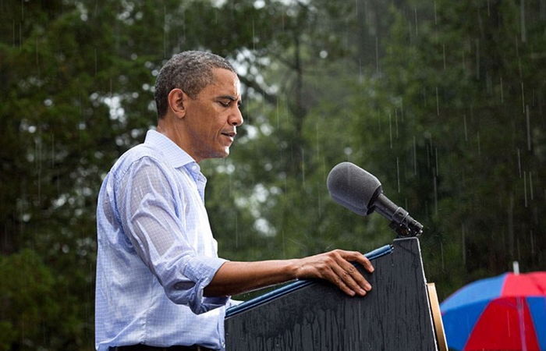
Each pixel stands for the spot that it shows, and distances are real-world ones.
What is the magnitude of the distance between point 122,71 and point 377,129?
362 inches

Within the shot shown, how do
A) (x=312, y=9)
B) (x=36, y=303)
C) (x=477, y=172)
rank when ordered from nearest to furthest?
(x=36, y=303) → (x=477, y=172) → (x=312, y=9)

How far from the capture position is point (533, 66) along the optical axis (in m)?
33.3

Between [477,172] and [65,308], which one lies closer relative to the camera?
[65,308]

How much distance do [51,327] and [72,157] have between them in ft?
11.9

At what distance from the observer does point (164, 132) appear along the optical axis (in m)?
4.90

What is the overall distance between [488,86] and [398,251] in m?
30.8

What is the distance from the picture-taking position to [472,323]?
1695 cm

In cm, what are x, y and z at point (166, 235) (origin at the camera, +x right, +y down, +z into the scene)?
(-23, 13, 414)

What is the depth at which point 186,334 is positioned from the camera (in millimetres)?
4340

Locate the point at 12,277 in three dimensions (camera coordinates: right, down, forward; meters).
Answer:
(-3.20, 1.25, 23.20)

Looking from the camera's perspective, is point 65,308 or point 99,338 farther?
point 65,308

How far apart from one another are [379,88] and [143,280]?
32343 millimetres

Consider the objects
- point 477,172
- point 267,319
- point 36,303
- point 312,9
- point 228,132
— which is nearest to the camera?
point 267,319

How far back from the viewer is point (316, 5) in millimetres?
39000

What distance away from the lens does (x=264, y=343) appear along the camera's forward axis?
3838 millimetres

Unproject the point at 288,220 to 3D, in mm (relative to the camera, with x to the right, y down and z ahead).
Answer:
(303, 895, 37656)

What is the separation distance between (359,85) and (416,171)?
3.28 metres

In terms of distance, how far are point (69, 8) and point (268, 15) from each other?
5.11 m

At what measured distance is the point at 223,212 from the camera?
131 ft

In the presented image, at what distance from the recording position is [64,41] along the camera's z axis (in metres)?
26.3

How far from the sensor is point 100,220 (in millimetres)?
4555
